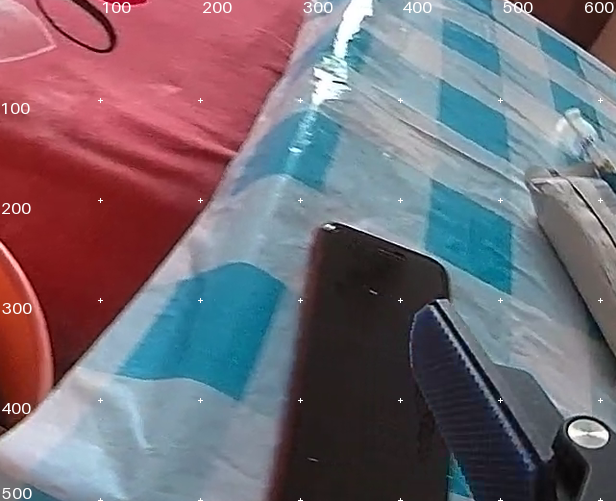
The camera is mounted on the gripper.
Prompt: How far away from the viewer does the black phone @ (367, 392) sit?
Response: about 21.4 cm

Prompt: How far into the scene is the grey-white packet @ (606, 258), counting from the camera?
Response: about 30.9 cm

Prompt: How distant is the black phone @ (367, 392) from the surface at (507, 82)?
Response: about 32.5 cm

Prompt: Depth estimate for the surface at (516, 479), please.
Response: about 8.0 cm

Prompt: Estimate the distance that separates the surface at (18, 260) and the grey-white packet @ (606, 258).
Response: about 36.5 cm

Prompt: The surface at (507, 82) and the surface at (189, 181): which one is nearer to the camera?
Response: the surface at (189, 181)

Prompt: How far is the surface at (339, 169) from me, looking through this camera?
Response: about 28.9 cm

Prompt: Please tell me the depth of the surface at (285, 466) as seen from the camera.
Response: about 18.3 cm

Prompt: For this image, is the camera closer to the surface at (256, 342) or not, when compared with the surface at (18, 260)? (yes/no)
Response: yes

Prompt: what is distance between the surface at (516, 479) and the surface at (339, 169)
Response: about 22.3 cm

